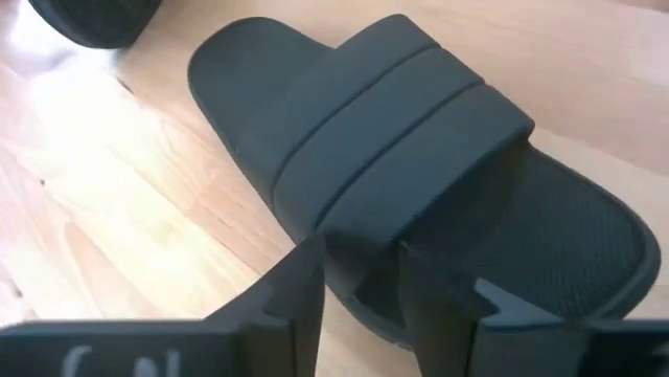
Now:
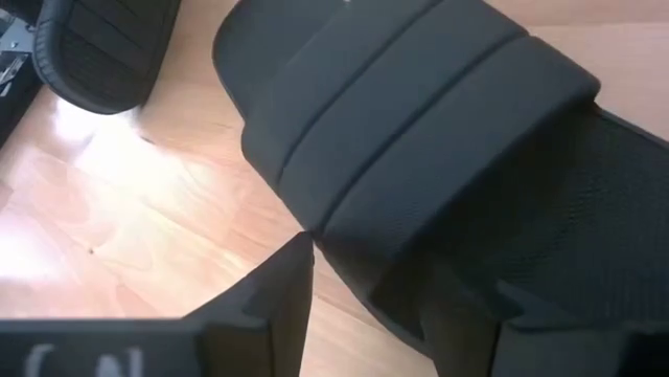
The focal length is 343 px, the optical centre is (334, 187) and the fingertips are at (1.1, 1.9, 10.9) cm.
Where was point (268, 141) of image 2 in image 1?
[263, 150]
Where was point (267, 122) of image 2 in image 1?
[261, 134]
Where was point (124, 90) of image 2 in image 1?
[111, 29]
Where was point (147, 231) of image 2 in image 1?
[110, 180]
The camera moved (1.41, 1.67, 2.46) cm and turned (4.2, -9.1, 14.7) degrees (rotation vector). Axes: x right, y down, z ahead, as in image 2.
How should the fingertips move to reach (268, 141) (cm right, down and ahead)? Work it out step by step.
Match in image 1: (263, 150)
Lens distortion: small
Corrected for the turn = (263, 150) rotated by (-4.2, 9.1, -14.7) degrees = (314, 187)
Shift in x = 314 − 268 = 46 px
Pixels from centre = 314 − 334 = -20 px
Depth = (focal length × move right − pixels from centre × move ahead) / shift = (343 × 1.41 − (-20) × 2.46) / 46 = (483.63 − (-49.2)) / 46 = 532.83 / 46 = 11.6 cm
Right of the camera = (x − centre x) × depth / focal length = (268 − 334) × 11.6 / 343 = -2.2 cm
Down from the camera = (y − centre y) × depth / focal length = (141 − 187) × 11.6 / 343 = -1.6 cm
From the fingertips = (right, down, depth) − fingertips = (-2.2, -1.6, 11.6) − (1.1, 1.9, 10.9) = (-3.3, -3.5, 0.7) cm
If I closed now, would that point be between the fingertips? no
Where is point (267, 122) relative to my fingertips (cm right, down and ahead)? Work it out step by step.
Match in image 1: (261, 134)
Lens distortion: small
Corrected for the turn = (261, 134) rotated by (-4.2, 9.1, -14.7) degrees = (309, 173)
Shift in y = 173 − 122 = 51 px
Pixels from centre = 173 − 187 = -14 px
Depth = (focal length × move down − pixels from centre × move ahead) / shift = (343 × 1.67 − (-14) × 2.46) / 51 = (572.81 − (-34.44)) / 51 = 607.25 / 51 = 11.9 cm
Right of the camera = (x − centre x) × depth / focal length = (267 − 334) × 11.9 / 343 = -2.3 cm
Down from the camera = (y − centre y) × depth / focal length = (122 − 187) × 11.9 / 343 = -2.3 cm
From the fingertips = (right, down, depth) − fingertips = (-2.3, -2.3, 11.9) − (1.1, 1.9, 10.9) = (-3.4, -4.2, 1.0) cm
If I closed now, would that point be between the fingertips? no
